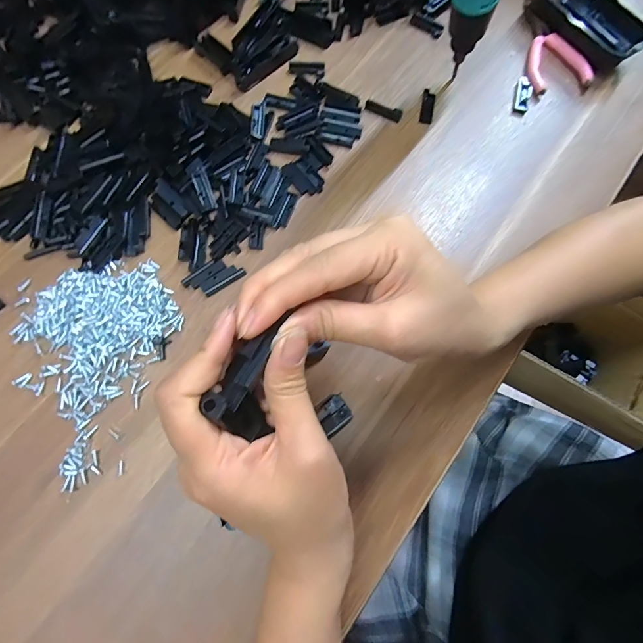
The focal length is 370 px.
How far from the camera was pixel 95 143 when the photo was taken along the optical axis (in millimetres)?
308

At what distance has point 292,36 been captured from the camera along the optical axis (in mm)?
357

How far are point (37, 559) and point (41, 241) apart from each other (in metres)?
0.23

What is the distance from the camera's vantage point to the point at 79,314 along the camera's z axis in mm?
279

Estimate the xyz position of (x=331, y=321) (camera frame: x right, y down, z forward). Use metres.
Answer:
(0.004, 0.000, 0.164)

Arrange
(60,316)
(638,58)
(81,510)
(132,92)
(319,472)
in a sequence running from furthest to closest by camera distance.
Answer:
(638,58) > (132,92) > (60,316) > (81,510) > (319,472)

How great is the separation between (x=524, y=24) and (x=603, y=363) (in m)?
0.72

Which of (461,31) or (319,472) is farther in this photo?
(461,31)

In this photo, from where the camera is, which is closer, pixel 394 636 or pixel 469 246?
pixel 469 246

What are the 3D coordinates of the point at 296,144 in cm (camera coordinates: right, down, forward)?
(-2.1, -15.3, 32.2)

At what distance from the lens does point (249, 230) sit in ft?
1.00

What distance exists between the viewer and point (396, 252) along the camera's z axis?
0.519 ft

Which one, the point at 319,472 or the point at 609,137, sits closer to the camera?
the point at 319,472

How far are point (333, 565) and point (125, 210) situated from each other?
0.953 feet

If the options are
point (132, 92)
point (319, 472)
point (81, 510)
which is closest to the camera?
point (319, 472)

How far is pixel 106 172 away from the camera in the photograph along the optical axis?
30.4cm

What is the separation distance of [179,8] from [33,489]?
1.347ft

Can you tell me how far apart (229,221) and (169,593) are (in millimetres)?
261

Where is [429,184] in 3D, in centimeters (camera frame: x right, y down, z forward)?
(9.3, -11.9, 32.3)

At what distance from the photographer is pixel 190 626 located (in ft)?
0.76

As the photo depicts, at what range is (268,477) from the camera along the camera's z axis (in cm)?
15.4

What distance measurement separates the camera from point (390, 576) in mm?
362

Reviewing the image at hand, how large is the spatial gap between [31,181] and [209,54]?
19.3 centimetres
